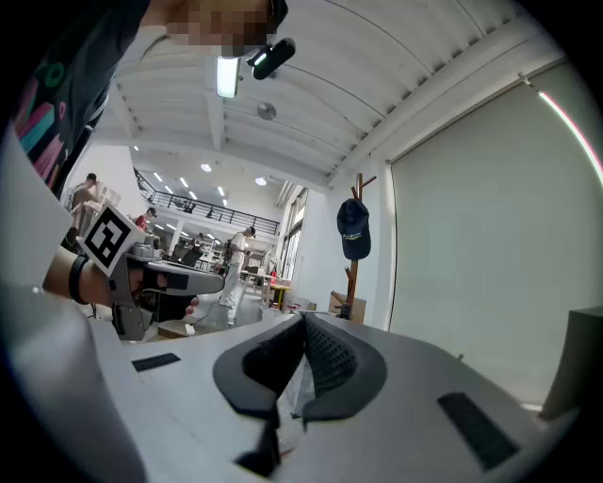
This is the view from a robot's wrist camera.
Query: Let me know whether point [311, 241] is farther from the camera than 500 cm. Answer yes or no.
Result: No
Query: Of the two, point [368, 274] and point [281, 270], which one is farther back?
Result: Point [281, 270]
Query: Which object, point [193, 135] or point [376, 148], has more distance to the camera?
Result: Point [193, 135]
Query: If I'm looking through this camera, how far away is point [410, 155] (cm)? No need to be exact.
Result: 123 cm
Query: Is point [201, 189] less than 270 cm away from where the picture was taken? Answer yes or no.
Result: No
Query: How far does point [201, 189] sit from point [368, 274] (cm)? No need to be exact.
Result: 460 cm
